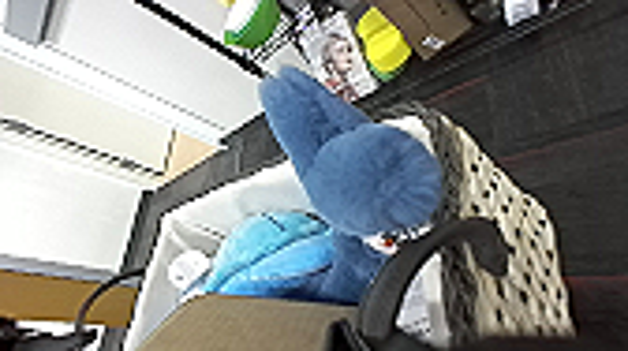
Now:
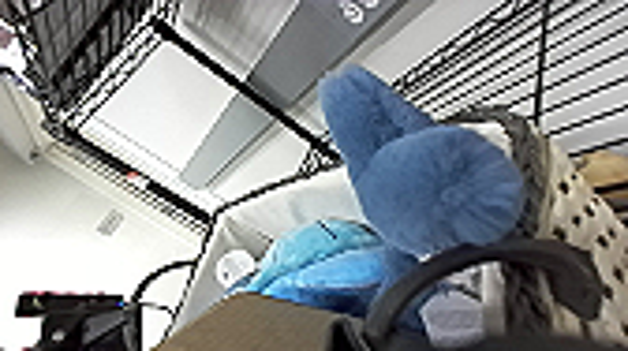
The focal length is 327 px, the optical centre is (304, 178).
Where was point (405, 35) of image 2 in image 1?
out of view
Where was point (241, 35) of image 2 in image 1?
out of view
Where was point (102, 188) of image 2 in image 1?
out of view
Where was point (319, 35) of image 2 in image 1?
out of view
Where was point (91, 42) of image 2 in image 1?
out of view
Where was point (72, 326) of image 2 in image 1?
out of view
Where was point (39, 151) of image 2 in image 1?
out of view
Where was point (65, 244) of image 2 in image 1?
out of view
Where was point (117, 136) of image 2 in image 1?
out of view
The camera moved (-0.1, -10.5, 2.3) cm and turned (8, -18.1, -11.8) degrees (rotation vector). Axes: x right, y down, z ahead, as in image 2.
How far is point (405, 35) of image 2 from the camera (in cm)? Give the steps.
Same point in image 1: out of view, so can't triangulate
Depth ~ 58.5 cm
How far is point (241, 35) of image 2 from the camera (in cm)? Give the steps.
Same point in image 1: out of view, so can't triangulate
Depth ~ 73.5 cm
